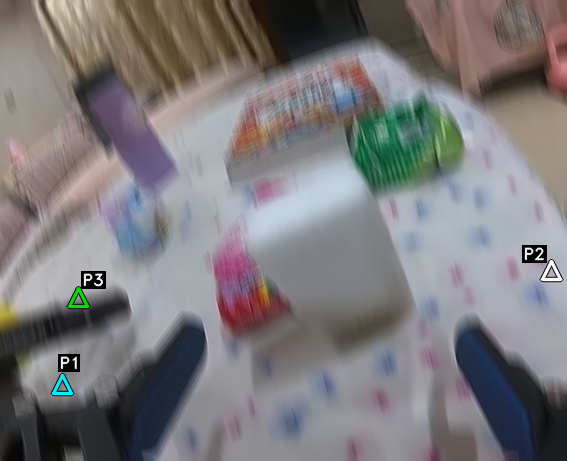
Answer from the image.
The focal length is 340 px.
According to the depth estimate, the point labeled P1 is twenty-five centimetres from the camera.
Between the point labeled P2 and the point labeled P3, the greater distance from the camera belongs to the point labeled P3.
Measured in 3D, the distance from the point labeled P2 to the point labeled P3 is forty-four centimetres.
